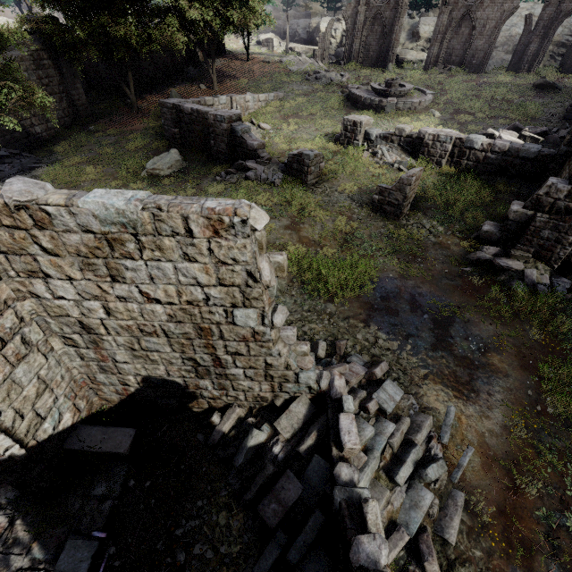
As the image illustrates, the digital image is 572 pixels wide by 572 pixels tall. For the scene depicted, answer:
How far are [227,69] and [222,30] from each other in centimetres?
855

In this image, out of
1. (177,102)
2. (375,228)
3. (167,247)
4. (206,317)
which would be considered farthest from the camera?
(177,102)

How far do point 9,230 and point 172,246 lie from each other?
2.12 m

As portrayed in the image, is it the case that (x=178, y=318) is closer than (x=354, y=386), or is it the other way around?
(x=178, y=318)

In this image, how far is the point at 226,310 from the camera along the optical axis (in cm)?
461

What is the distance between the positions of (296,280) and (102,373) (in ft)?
19.8

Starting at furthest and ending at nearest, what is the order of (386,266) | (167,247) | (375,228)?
1. (375,228)
2. (386,266)
3. (167,247)

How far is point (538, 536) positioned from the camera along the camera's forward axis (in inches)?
197

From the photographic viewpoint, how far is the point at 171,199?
3.69 m

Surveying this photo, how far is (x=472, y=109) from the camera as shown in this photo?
64.7 ft

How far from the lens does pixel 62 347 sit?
533cm

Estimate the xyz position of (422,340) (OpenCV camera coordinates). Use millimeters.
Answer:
(3812, 1538, 8000)

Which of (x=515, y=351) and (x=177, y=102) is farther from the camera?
(x=177, y=102)

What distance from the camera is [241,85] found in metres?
26.8

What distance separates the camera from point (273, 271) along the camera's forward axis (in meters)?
4.30

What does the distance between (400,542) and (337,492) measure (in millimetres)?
1543

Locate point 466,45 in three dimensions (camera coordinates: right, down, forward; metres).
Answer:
(16.68, -22.20, 26.36)

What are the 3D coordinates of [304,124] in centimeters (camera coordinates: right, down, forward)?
(126, -1111, 1970)

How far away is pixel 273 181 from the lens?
13570 mm

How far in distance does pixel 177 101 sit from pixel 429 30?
40.1 m

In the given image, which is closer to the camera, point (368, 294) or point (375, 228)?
point (368, 294)

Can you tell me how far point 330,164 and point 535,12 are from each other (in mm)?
40378

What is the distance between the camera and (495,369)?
733 cm
